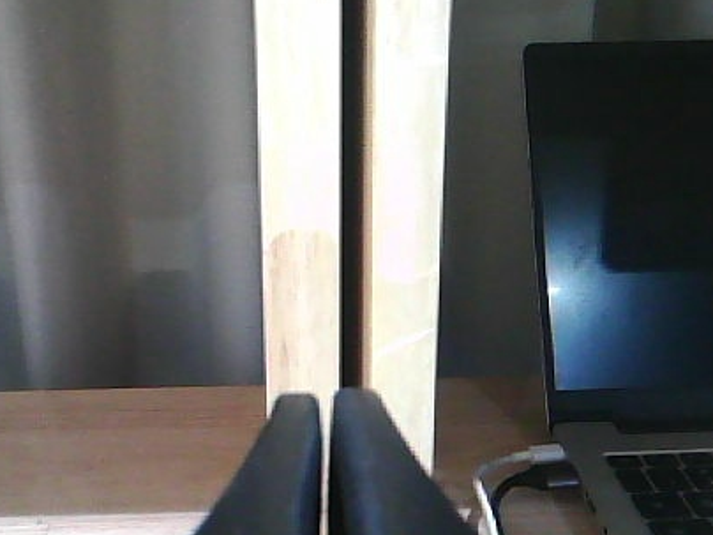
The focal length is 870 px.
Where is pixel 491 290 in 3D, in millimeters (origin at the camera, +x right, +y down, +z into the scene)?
(92, 16, 602)

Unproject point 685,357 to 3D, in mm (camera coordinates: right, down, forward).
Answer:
(183, 50, 500)

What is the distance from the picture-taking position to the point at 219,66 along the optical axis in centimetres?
56.5

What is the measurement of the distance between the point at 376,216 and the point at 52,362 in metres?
0.452

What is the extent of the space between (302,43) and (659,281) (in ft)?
1.172

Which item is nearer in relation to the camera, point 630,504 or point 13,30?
point 630,504

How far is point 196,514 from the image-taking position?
413 millimetres

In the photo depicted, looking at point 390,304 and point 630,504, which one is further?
point 630,504

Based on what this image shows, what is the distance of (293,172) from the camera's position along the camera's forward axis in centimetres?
20.6

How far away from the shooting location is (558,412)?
48.4 centimetres

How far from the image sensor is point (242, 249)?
608mm

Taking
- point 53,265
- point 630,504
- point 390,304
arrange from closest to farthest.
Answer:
1. point 390,304
2. point 630,504
3. point 53,265

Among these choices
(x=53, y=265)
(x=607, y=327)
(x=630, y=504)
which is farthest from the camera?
(x=53, y=265)

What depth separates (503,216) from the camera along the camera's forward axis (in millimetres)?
586

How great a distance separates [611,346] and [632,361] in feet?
0.046

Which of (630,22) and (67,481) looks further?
(630,22)

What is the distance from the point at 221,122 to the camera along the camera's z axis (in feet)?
1.892

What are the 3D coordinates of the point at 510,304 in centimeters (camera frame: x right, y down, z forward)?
(10.6, 2.6, 60.5)

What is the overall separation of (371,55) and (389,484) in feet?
0.426

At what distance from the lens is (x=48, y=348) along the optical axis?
0.598m

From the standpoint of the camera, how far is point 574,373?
1.605 ft

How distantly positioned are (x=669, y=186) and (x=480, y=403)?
164 mm

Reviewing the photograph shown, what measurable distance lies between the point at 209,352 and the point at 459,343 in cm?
17.7
